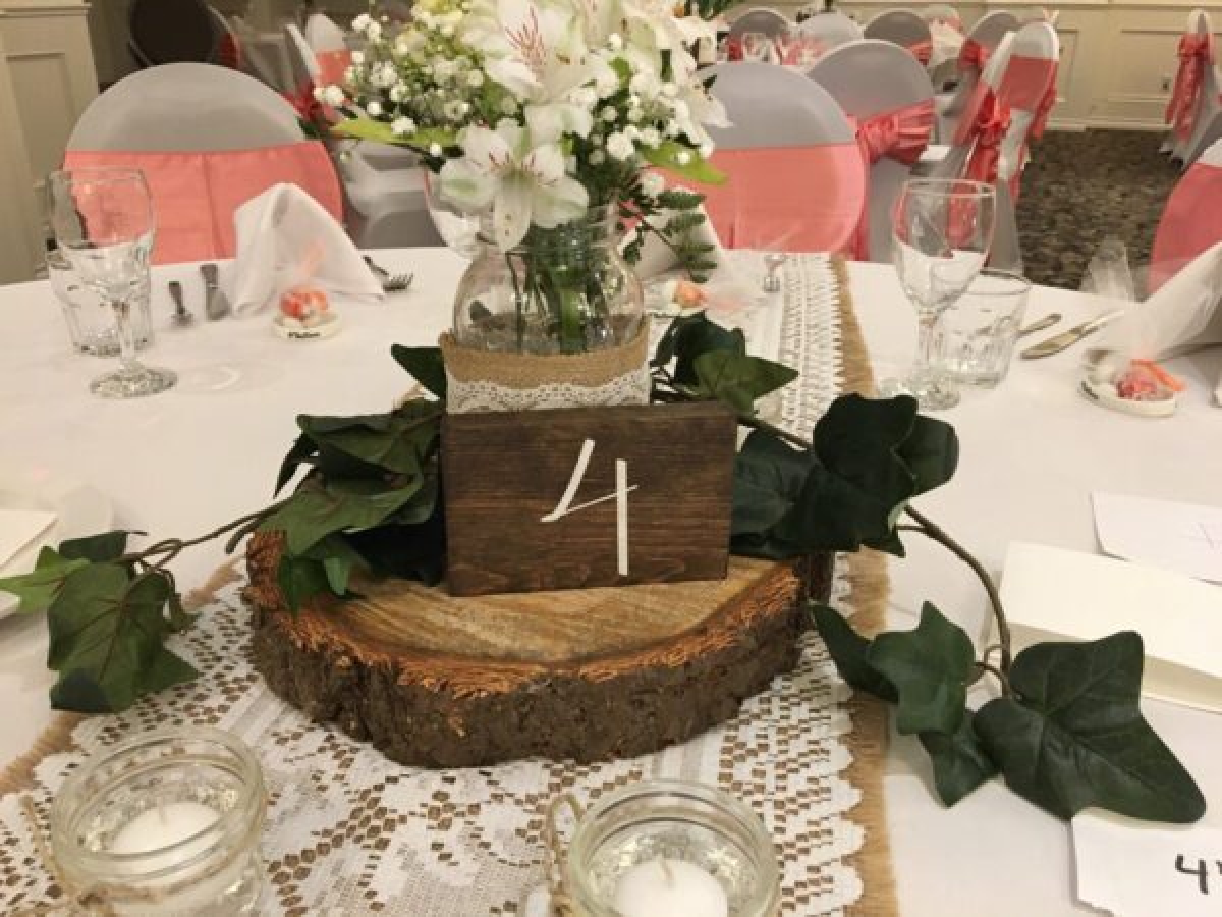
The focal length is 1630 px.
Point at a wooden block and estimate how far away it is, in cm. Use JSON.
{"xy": [587, 496], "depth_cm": 95.5}
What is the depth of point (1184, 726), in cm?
93.6
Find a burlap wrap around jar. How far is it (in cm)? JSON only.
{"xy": [546, 378], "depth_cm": 94.2}
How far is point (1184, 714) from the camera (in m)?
0.945
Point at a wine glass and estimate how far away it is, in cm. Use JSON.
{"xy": [110, 259], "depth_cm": 131.4}
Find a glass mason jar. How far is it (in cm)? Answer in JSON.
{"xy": [550, 290], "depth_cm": 93.7}
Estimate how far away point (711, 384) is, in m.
1.016
